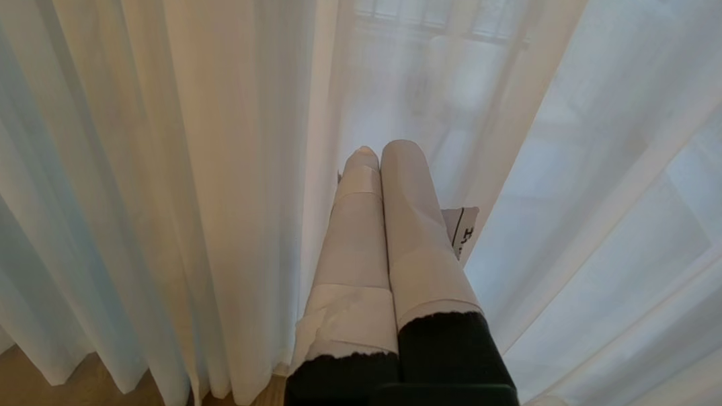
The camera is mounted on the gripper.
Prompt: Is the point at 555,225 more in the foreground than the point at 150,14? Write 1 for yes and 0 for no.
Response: 0

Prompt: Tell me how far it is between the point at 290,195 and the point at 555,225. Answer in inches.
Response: ~14.4 inches

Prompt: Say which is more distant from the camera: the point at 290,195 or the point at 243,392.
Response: The point at 243,392 is farther.

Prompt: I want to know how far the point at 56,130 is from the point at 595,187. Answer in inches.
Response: roughly 24.9 inches

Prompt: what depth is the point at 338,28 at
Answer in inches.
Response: Roughly 16.8 inches from the viewpoint.

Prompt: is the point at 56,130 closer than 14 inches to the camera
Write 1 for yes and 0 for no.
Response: 0

